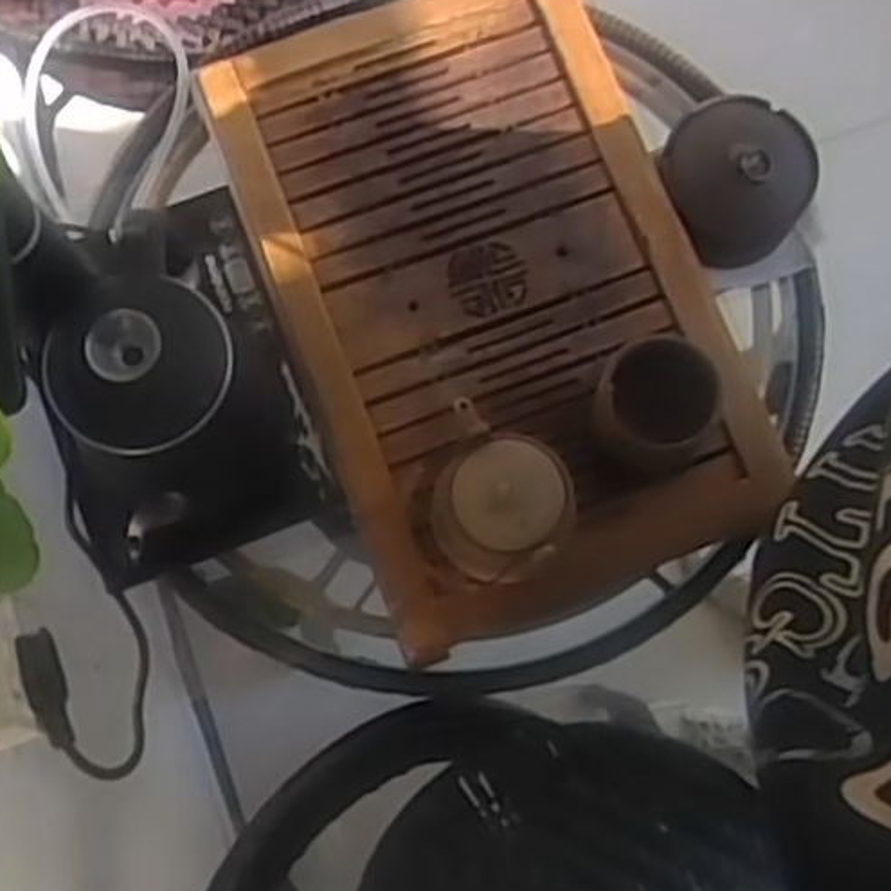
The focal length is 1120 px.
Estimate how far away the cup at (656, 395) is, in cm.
74.1
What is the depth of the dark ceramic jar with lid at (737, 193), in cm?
83.3
